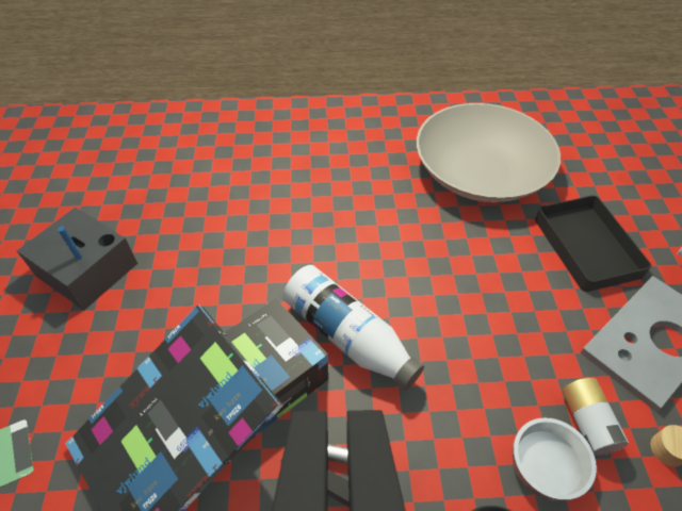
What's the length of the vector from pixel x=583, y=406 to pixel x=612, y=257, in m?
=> 0.217m
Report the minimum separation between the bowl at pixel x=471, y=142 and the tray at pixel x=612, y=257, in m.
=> 0.019m
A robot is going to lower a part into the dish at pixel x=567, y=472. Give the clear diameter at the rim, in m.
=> 0.062m
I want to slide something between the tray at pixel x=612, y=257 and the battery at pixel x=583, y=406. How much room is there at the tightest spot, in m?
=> 0.120m
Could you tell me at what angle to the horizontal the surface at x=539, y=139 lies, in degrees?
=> 58°
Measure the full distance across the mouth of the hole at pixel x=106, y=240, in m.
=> 0.018m
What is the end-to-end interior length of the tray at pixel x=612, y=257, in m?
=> 0.114m
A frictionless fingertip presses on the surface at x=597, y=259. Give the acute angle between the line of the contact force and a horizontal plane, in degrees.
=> 90°
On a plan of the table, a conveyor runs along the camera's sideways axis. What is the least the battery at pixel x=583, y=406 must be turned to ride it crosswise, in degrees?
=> 11°
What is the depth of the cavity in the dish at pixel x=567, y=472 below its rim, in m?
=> 0.017m
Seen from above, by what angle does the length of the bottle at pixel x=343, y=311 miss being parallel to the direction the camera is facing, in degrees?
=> 47°
